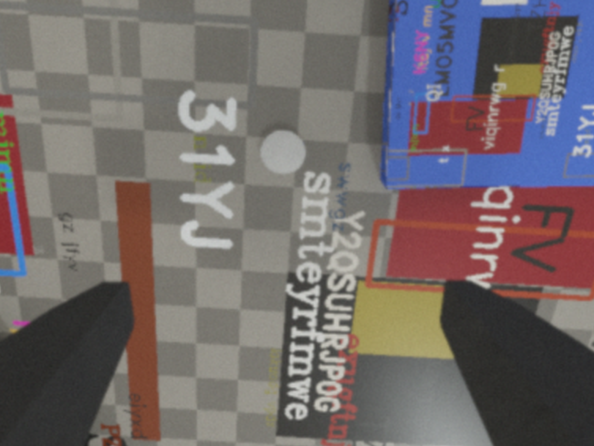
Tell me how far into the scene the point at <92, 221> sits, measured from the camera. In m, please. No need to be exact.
Somewhere near 0.19 metres.
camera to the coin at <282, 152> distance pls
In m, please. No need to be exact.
Close to 0.17 metres.
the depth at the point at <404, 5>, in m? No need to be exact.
Estimated at 0.14 metres.
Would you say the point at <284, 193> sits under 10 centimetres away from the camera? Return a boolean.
false
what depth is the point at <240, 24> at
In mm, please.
Close to 151 millimetres.
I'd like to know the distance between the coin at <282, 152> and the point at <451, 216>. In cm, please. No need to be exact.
8 centimetres
